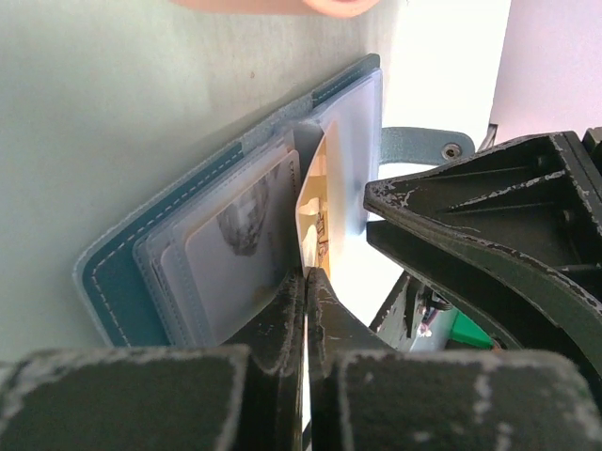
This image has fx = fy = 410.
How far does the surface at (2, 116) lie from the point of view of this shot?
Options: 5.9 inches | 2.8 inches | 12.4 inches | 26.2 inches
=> 2.8 inches
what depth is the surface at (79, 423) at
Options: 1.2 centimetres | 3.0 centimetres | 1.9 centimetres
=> 3.0 centimetres
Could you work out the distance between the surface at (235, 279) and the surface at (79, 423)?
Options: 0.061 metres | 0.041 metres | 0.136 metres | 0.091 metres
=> 0.091 metres
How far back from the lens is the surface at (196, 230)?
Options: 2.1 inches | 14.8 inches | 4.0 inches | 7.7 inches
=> 4.0 inches
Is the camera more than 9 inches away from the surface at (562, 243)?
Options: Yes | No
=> No
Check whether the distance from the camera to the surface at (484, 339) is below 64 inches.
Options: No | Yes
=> Yes
